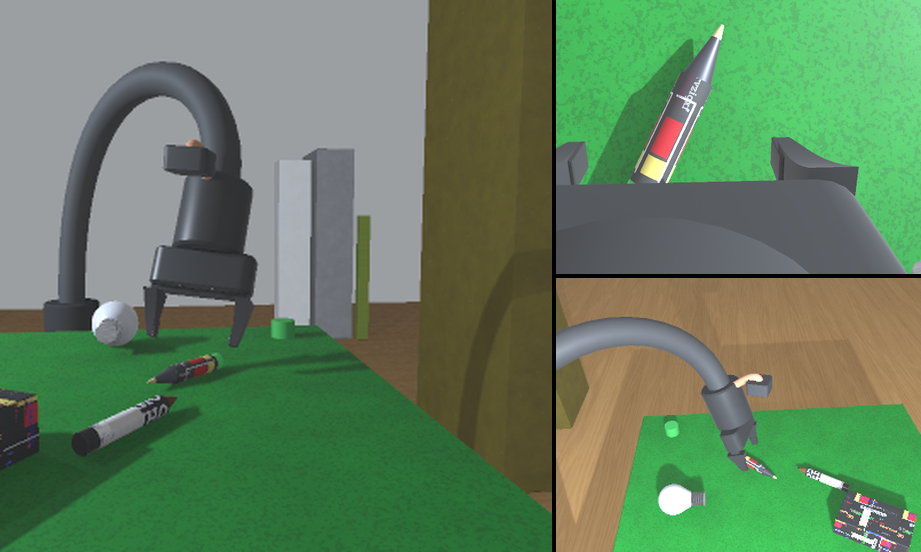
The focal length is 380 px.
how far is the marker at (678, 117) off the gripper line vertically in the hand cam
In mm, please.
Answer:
Up: 8 millimetres
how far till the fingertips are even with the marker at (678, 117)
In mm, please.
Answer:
21 millimetres
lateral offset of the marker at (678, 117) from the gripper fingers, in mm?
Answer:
Left: 1 millimetre
